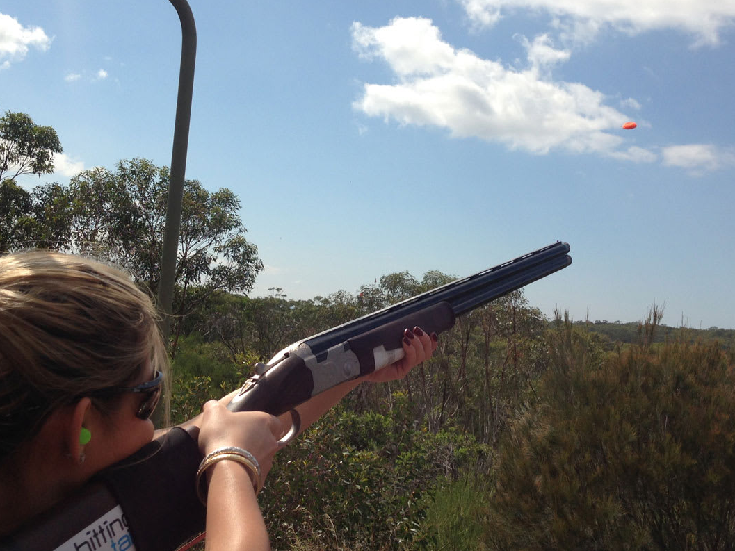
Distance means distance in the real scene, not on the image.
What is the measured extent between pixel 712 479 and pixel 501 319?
7056 mm

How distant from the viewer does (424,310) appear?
3.48 metres

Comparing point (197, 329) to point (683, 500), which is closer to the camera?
point (683, 500)

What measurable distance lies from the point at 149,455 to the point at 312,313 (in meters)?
11.6

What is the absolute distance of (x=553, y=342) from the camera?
6339 millimetres

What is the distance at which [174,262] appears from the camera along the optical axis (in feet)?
13.2

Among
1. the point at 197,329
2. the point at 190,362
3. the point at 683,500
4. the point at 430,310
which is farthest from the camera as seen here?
the point at 197,329

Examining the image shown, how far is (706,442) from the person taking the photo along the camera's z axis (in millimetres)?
4932

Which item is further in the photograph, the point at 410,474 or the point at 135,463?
the point at 410,474

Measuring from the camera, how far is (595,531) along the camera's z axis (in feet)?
16.5

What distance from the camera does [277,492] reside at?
6390 millimetres

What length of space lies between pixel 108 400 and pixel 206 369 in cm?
959

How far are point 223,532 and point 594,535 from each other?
4.48m

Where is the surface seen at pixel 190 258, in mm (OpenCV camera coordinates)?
(-3524, -343, 13595)

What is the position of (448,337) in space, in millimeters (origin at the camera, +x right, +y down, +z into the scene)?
(1414, 1077, 11767)

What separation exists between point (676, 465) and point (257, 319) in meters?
9.68

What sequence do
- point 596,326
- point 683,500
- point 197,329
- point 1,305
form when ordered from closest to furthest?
point 1,305
point 683,500
point 596,326
point 197,329

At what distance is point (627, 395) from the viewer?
541 cm

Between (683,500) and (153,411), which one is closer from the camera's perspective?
(153,411)

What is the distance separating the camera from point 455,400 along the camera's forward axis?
1123 centimetres

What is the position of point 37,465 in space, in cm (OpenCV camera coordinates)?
(-70, 41, 145)

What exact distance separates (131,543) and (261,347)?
37.3ft

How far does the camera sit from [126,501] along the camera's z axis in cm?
153
